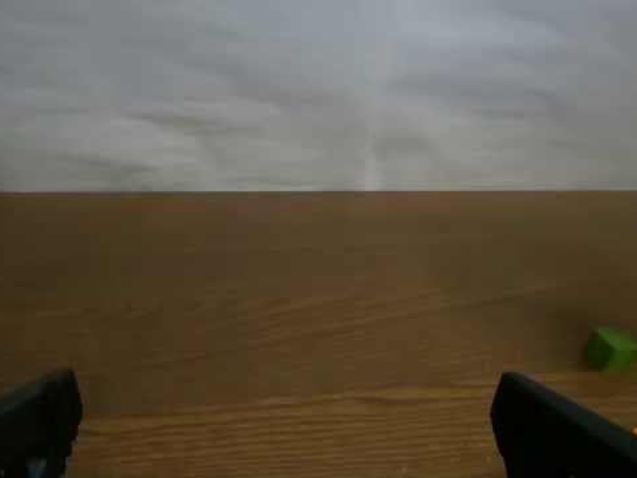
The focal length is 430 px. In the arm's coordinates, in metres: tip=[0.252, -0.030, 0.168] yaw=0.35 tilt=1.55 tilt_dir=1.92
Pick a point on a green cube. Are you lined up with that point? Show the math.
Green cube: pixel (613, 348)
Spot straight below the gripper: below the image
Gap right in the image ≈ 0.276 m
Gap up in the image ≈ 0.222 m
Image right, in the arm's axes = (cos(yaw), sin(yaw)) = (cos(0.35), sin(0.35)) = (0.939, 0.343)
Image up, in the arm's axes = (-sin(yaw), cos(yaw)) = (-0.343, 0.939)
Move = gap right × image right + gap up × image up = 0.276 × (0.939, 0.343) + 0.222 × (-0.343, 0.939) = (0.183, 0.303) m
Goal = tip + move = (0.252, -0.030) + (0.183, 0.303) = (0.435, 0.273) m
Length of the move = √(0.183² + 0.303²) = 0.354 m
Lined up (within 0.02 m)? 0.354 ≥ 0.02, so no
